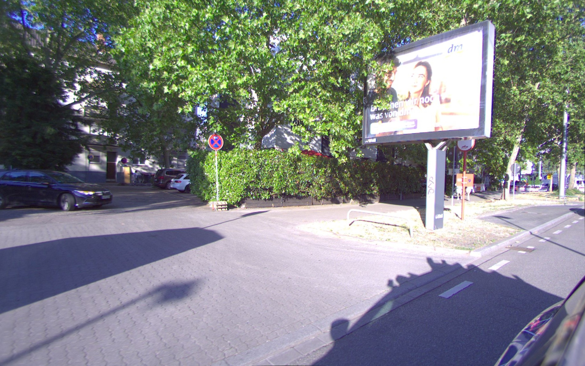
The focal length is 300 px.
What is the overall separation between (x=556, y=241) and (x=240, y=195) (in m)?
9.77

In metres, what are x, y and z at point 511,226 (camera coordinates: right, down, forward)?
(6.90, 1.40, 9.37)

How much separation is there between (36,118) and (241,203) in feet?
46.3

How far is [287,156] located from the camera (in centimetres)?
1293

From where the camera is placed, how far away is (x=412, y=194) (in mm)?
22433

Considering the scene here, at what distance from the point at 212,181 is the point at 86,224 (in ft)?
17.3

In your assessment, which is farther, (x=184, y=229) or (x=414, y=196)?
(x=414, y=196)

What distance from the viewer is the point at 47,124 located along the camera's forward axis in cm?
1667

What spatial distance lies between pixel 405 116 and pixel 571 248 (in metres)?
5.03

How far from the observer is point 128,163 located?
34563mm

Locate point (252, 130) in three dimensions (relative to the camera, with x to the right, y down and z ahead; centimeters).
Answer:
(-142, -184, 1181)

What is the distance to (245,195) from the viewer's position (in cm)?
1206

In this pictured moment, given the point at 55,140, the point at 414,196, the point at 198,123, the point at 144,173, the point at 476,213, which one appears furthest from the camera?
the point at 144,173

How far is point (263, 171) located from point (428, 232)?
21.9 ft

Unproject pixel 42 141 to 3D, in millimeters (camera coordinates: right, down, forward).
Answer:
(-14511, -2164, 17850)

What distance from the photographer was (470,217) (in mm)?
10748

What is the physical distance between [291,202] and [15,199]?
34.4 ft

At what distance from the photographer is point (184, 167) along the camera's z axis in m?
14.5

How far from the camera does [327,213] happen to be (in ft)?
37.6

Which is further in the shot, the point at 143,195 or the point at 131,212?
the point at 143,195

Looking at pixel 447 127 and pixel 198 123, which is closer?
pixel 447 127

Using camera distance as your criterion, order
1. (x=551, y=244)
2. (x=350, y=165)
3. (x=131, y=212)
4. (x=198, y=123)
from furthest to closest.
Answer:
(x=350, y=165) → (x=198, y=123) → (x=131, y=212) → (x=551, y=244)

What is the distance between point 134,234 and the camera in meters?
6.84
